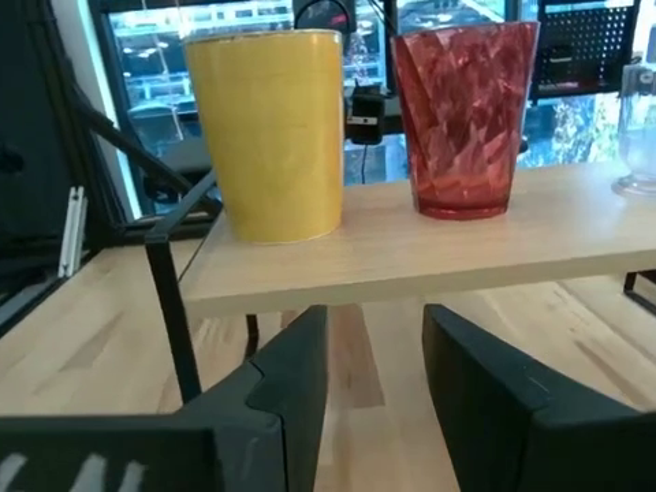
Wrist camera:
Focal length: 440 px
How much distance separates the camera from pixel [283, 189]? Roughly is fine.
261 millimetres from the camera.
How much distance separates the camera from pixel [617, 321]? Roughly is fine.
421 millimetres from the camera.
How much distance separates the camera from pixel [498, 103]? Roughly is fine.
262 millimetres from the camera.
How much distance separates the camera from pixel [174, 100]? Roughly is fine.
3739 millimetres from the camera.
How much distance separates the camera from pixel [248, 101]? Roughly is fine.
237 millimetres from the camera.
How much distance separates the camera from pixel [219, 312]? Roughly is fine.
220 millimetres from the camera.
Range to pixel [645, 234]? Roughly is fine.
Roughly 240 millimetres.
